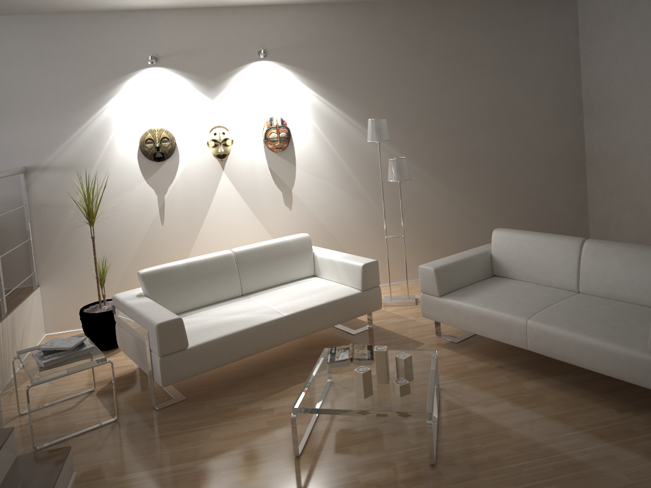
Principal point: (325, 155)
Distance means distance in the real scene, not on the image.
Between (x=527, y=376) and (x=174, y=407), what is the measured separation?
2191 millimetres

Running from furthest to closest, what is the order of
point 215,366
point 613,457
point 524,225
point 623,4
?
point 524,225
point 623,4
point 215,366
point 613,457

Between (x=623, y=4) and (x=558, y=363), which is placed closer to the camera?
(x=558, y=363)

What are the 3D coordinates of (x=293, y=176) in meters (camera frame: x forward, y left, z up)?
(5.32, 0.31, -0.20)

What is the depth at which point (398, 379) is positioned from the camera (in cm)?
290

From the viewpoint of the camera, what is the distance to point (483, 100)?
18.6 feet

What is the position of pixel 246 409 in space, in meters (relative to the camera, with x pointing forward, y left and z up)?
(3.33, 0.47, -1.53)

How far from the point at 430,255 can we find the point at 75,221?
3372 millimetres

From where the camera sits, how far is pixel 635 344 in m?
2.92

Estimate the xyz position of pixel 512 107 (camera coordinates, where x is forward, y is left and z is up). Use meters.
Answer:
(5.75, -1.94, 0.49)

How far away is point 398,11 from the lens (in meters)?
5.46

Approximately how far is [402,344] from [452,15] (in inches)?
127

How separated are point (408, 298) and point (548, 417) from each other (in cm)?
205

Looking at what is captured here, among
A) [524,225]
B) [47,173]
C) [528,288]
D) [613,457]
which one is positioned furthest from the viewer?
[524,225]

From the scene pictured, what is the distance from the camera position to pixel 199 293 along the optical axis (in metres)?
4.08

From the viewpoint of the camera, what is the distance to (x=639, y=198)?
5.26 m

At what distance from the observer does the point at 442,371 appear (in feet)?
11.9

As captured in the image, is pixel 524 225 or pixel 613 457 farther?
pixel 524 225

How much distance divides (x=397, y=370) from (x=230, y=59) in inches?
127

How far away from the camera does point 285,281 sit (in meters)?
4.51

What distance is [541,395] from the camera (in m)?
3.22

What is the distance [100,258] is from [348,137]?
253cm

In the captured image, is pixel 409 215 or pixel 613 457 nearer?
pixel 613 457
